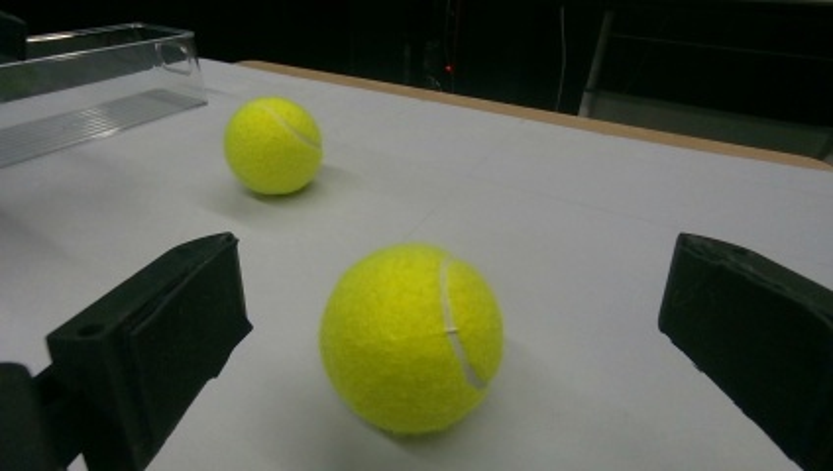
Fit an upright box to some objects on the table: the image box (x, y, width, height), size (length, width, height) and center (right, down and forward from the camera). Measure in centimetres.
1. yellow tennis ball: [318, 243, 185, 191], [5.7, 4.4, 6.4], [-0.2, 4.4, 14.8] cm

